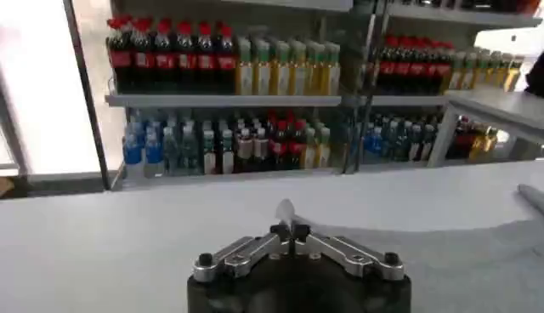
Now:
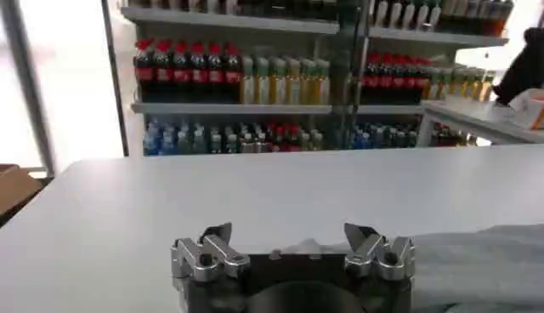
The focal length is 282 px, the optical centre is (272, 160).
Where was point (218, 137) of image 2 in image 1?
[211, 133]
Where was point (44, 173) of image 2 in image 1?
[16, 171]
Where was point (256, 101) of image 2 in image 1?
[254, 92]
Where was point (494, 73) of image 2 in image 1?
[522, 59]
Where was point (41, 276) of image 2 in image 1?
out of view
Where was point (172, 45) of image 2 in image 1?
[153, 24]
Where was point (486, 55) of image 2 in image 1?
[513, 38]
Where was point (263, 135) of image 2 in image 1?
[262, 131]
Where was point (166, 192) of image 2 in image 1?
[116, 279]
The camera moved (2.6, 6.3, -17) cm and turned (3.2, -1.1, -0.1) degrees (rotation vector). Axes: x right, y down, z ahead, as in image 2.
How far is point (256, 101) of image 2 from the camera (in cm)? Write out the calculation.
Match in image 1: (254, 92)
Lens distortion: small
With the camera's turn undone = (254, 92) rotated by (-3.2, 1.1, 0.1) degrees = (260, 108)
Parallax in y = 108 - 101 = 7 px, too small to triangulate
Depth by eye ~ 128.3 cm
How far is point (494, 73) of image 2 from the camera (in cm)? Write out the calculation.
Match in image 1: (522, 59)
Lens distortion: small
With the camera's turn undone = (522, 59) rotated by (-3.2, 1.1, 0.1) degrees = (527, 75)
Parallax in x = 527 - 494 = 33 px
Pixels from centre = 527 - 272 = 255 px
Depth = (focal length * move right - pixels from centre * move ahead) / parallax = (282 * 2.6 - 255 * (-17)) / 33 = (733.2 - (-4335)) / 33 = 5068.2 / 33 = 153.6 cm
